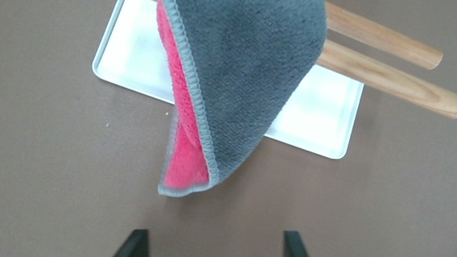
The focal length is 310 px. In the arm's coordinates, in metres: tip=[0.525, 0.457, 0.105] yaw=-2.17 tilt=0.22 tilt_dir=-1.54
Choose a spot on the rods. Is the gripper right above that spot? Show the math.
Rods: pixel (387, 46)
Where the gripper would land: (202, 201)
Gap right in the picture ≈ 0.121 m
Gap up in the picture ≈ 0.115 m
Picture right, in the arm's axes = (cos(yaw), sin(yaw)) = (cos(-2.17), sin(-2.17)) = (-0.564, -0.826)
Picture up, in the arm's axes = (-sin(yaw), cos(yaw)) = (0.826, -0.564)
Move = gap right × picture right + gap up × picture up = 0.121 × (-0.564, -0.826) + 0.115 × (0.826, -0.564) = (0.027, -0.165) m
Goal = tip + move = (0.525, 0.457) + (0.027, -0.165) = (0.552, 0.292) m
Distance to move = √(0.027² + (-0.165)²) = 0.167 m
Lined up (within 0.02 m)? 0.167 ≥ 0.02, so no
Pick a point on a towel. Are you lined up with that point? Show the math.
Towel: pixel (242, 41)
Where the gripper would land: (202, 201)
Gap right in the picture ≈ 0.008 m
Gap up in the picture ≈ 0.095 m
Picture right, in the arm's axes = (cos(yaw), sin(yaw)) = (cos(-2.17), sin(-2.17)) = (-0.564, -0.826)
Picture up, in the arm's axes = (-sin(yaw), cos(yaw)) = (0.826, -0.564)
Move = gap right × picture right + gap up × picture up = 0.008 × (-0.564, -0.826) + 0.095 × (0.826, -0.564) = (0.074, -0.060) m
Goal = tip + move = (0.525, 0.457) + (0.074, -0.060) = (0.599, 0.397) m
Distance to move = √(0.074² + (-0.060)²) = 0.095 m
Lined up (within 0.02 m)? 0.095 ≥ 0.02, so no
